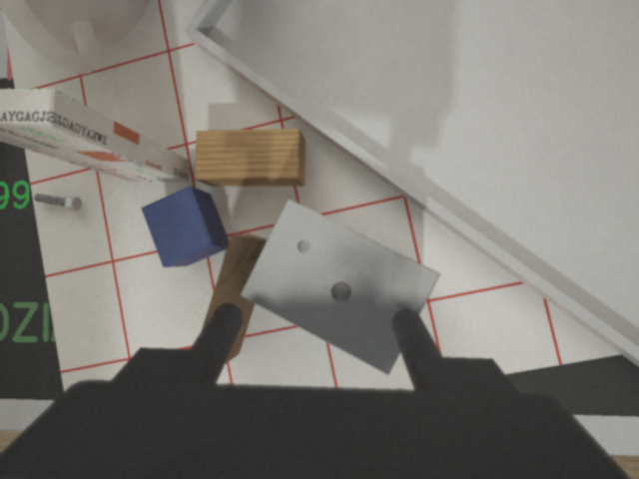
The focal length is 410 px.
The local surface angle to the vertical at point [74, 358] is 90 deg.
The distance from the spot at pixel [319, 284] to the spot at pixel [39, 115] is 113 mm.
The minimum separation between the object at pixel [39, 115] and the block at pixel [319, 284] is 69 mm.
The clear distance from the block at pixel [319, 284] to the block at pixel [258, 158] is 14 mm.
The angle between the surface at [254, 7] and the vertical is 90 deg.
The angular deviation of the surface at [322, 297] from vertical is 90 deg.
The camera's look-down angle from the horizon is 82 deg.
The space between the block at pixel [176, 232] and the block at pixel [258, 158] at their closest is 4 mm.
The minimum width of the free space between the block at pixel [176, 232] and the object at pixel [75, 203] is 54 mm.
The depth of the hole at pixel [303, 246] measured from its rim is 4 mm.
